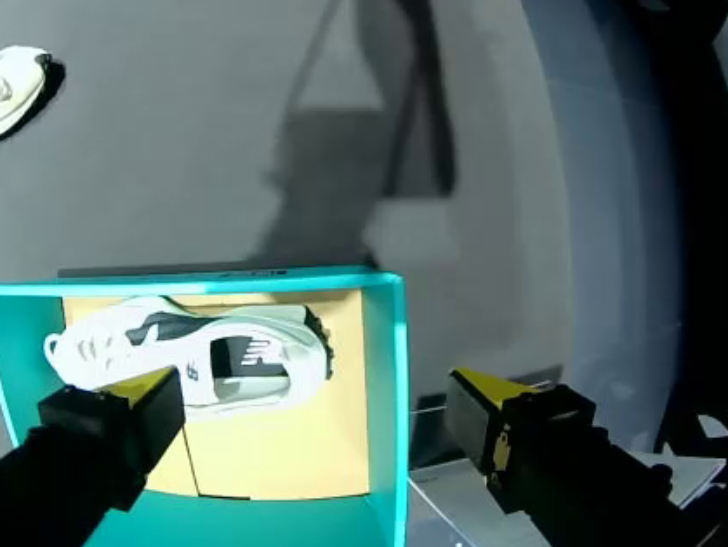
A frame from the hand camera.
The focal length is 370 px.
> How far is the surface at x=591, y=131 from where the picture was taken in mm? Roughly is fine. Leave out the unit.
1325
> Camera-wise, the surface at x=191, y=223 or the surface at x=506, y=150, which is closer?
surface at x=191, y=223
> Distance of the surface at x=391, y=14 from the lens in mm? Roughly is fine. Leave out the unit.
379
> Which one is farther, camera-wise: the surface at x=259, y=363 or the surface at x=612, y=294?
surface at x=612, y=294
